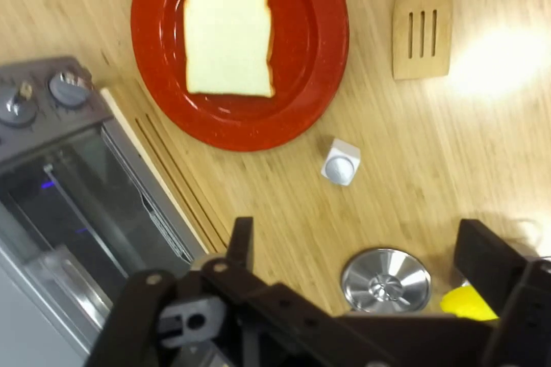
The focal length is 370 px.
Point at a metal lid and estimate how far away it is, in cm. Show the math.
Position in the image: (386, 278)
Edges: (341, 281), (430, 281)
Span in pixels = 430 - 341 = 89 px
Physical span ≈ 12.2 cm
Distance from the camera = focal length * physical span / span in pixels = 370 * 12.2 / 89 = 50.7 cm
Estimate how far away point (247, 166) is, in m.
0.51
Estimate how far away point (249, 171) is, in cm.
50.9
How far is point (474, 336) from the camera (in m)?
0.09
